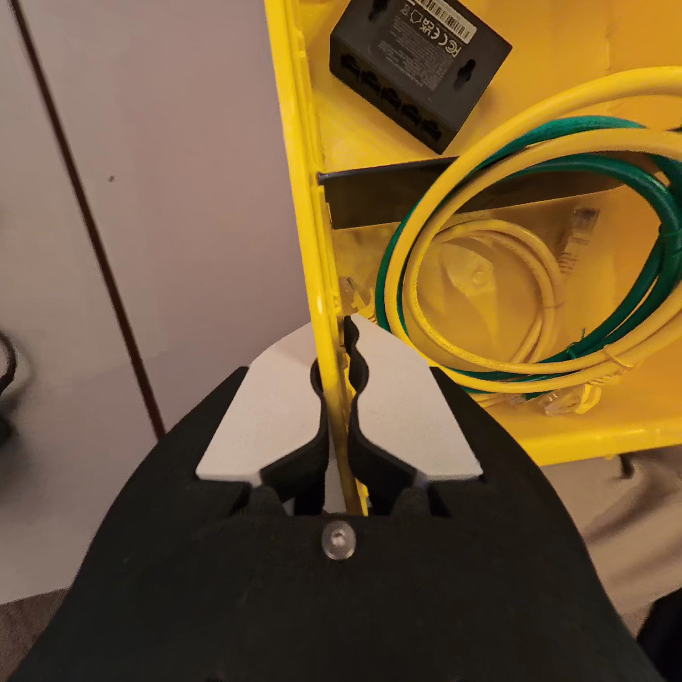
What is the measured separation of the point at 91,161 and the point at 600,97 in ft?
0.825

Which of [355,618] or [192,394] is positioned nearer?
[355,618]

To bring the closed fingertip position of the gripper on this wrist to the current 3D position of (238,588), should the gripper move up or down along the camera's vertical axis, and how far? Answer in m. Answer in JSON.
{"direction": "down", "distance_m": 0.048}

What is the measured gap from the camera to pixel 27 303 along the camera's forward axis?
192 millimetres

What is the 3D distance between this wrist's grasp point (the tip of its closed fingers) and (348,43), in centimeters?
13.9

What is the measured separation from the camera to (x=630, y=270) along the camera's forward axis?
6.90 inches

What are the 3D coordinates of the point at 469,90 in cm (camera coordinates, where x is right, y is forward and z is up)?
(6.7, 14.9, 13.0)

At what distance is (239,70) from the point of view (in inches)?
6.83

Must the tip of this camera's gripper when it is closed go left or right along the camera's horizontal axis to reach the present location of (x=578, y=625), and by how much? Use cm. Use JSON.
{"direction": "right", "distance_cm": 3.3}

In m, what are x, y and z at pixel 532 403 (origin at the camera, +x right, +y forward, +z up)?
(0.124, 0.186, -0.041)

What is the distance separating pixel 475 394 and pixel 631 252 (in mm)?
126

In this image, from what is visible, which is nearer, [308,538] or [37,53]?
[308,538]

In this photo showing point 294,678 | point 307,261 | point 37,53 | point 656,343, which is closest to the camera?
point 294,678

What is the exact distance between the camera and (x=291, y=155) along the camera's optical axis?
91 mm

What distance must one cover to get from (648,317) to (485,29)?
6.41 inches

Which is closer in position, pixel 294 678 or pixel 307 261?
pixel 294 678

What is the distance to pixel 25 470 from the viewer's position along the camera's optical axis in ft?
0.670

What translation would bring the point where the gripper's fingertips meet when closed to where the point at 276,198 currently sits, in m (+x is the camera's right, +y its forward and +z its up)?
(-0.042, 0.040, 0.081)

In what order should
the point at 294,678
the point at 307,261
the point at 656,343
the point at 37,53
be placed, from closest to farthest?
1. the point at 294,678
2. the point at 307,261
3. the point at 656,343
4. the point at 37,53

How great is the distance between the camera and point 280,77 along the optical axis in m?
0.088

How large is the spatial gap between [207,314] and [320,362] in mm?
125

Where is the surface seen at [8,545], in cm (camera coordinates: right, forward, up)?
(-24.2, 20.8, -14.9)

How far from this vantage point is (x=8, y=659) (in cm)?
94.9

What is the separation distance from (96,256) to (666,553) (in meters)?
0.453

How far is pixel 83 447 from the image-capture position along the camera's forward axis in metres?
0.204

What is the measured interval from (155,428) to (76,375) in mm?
64

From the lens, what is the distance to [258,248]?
0.610 feet
